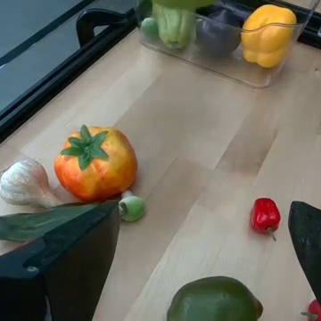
To point right at the green round fruit at x=216, y=300, I need to shift 17 mm right and 121 mm down.
To line the gripper up with the yellow pepper at x=267, y=22, it needs to move 109 mm right.
The TCP, moving up or down in the tool frame to center on the yellow pepper at x=267, y=22, needs to go 104 mm up.
